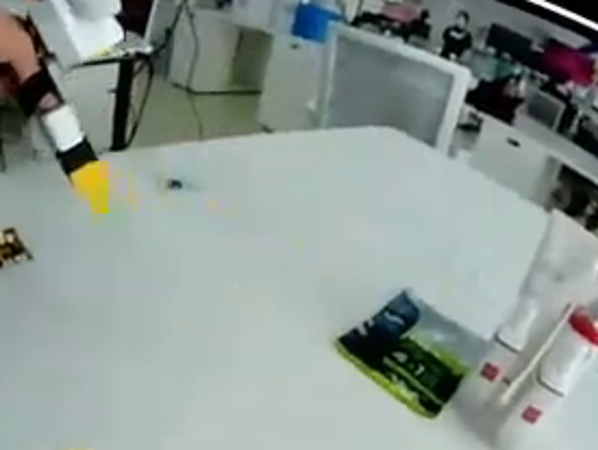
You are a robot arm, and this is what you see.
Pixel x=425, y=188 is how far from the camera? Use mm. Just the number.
869
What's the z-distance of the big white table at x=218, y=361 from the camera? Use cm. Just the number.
35
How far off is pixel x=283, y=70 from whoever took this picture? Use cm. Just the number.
302
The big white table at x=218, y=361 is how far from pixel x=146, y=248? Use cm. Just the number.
16
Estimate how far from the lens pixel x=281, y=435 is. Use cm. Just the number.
30
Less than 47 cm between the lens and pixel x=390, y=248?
No.
